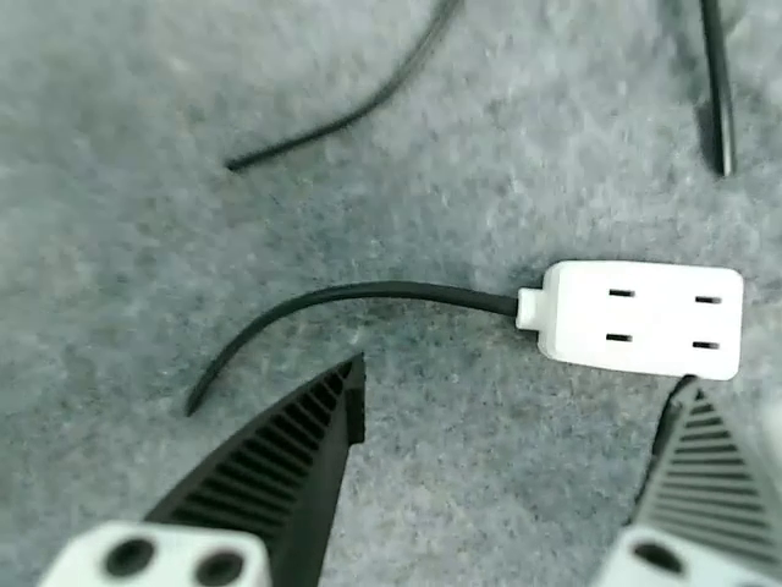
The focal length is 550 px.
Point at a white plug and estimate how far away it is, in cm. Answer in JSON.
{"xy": [655, 318], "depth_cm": 14.6}
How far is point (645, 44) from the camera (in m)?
0.164
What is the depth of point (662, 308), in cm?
14.6
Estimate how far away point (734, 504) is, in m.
0.080
